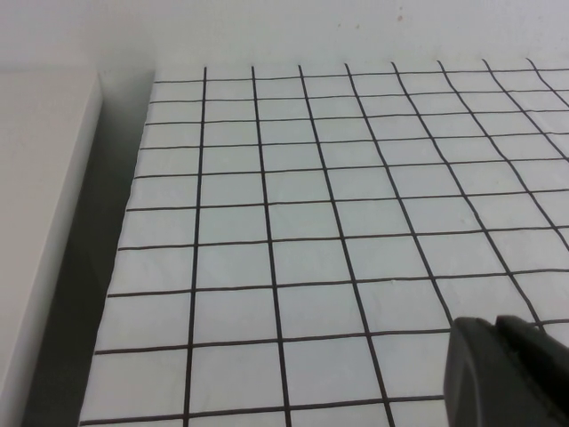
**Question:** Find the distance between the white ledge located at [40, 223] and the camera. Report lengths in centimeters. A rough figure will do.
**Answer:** Roughly 39 centimeters.

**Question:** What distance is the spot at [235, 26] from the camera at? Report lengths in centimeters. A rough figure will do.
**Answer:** Roughly 55 centimeters.

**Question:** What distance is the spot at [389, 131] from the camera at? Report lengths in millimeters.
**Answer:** Roughly 483 millimeters.

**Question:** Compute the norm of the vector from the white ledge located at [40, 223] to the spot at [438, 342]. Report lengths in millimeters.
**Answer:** Roughly 282 millimeters.

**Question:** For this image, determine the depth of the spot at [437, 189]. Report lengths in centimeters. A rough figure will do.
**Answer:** Roughly 42 centimeters.

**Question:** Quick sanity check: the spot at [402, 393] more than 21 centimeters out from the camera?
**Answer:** Yes.

